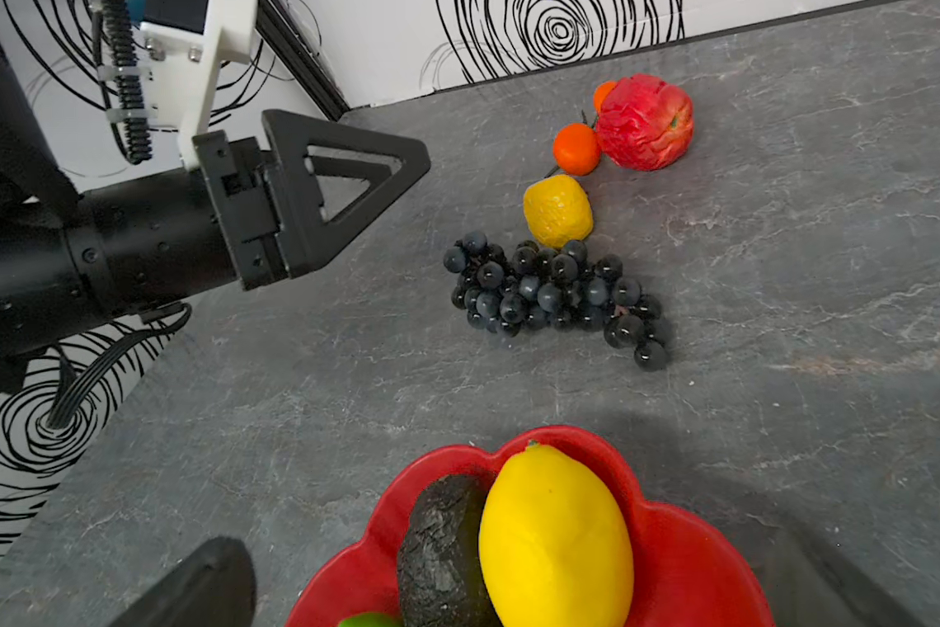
For the dark avocado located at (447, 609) to have a smaller x coordinate than the red apple, which way must the x-axis increase across the image: left or right?
Answer:
right
If you were moving the red apple instead, would you move it right or left, as the camera sees it, to put it dead centre?
Answer:
left
Is it correct to say that the red apple sits nearer to the camera than the lemon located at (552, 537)?
Answer:
no
